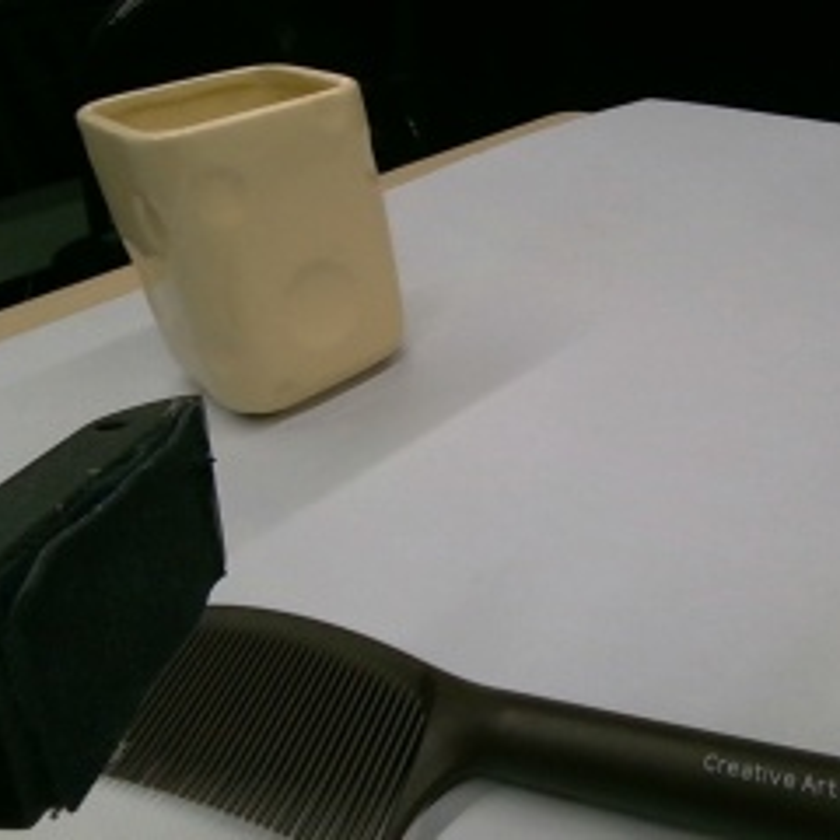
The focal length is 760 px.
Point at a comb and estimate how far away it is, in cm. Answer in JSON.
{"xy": [306, 729], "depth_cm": 17.6}
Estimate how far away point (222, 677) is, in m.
0.19
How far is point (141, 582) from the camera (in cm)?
7.6
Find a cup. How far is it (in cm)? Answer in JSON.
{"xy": [229, 152], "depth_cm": 23.7}
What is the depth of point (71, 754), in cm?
6.5
